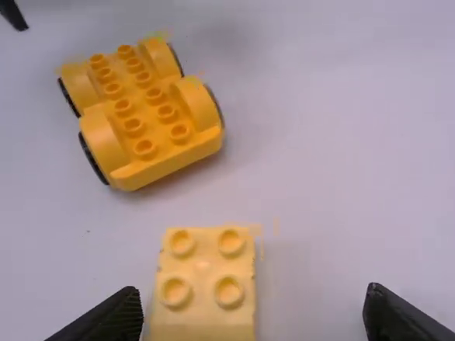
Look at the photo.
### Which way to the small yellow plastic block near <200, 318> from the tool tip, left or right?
left

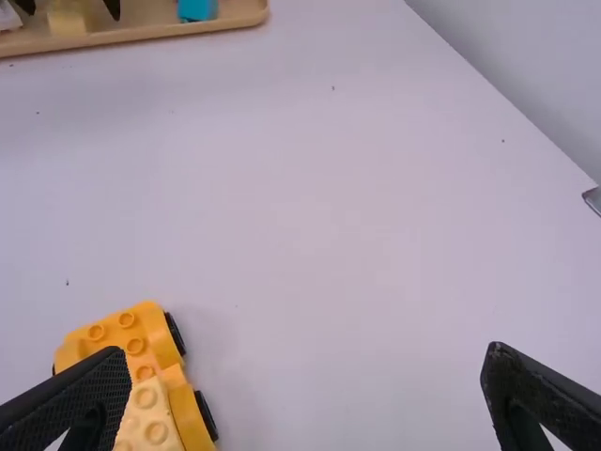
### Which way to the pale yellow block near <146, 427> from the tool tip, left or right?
left

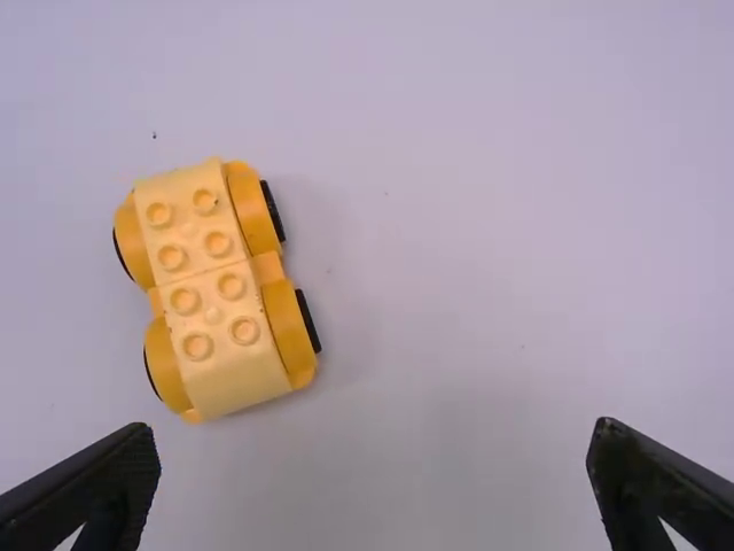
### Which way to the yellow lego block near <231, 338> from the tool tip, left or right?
left

